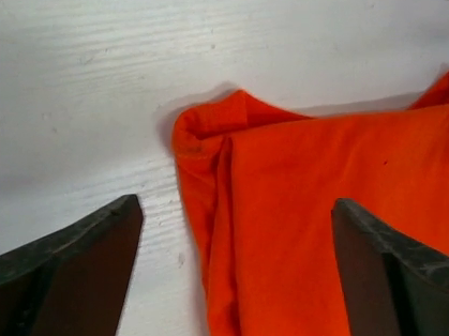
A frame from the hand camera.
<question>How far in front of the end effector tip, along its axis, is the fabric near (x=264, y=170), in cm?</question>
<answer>5.7</answer>
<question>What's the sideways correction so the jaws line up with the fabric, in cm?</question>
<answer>right 1.2</answer>
